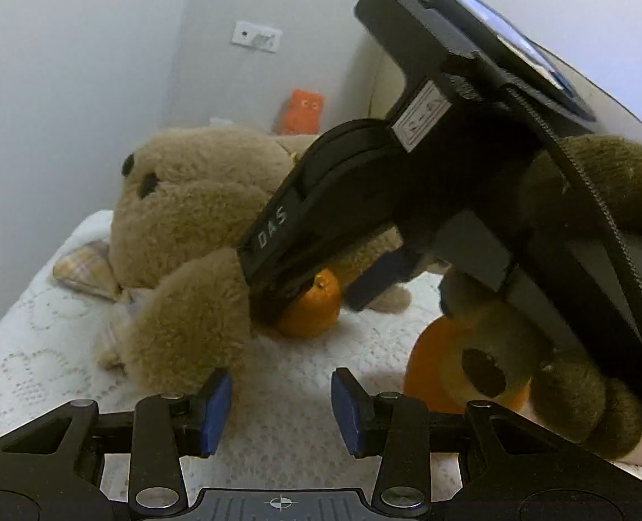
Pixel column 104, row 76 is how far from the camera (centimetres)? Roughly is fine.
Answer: 75
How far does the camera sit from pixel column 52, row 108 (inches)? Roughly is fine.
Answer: 22
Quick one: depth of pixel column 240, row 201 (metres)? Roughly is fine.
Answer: 0.20
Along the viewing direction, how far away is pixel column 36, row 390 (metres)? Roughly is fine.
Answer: 0.15
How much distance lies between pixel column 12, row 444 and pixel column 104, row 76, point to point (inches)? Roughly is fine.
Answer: 36
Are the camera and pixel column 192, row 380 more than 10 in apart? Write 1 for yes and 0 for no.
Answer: 0
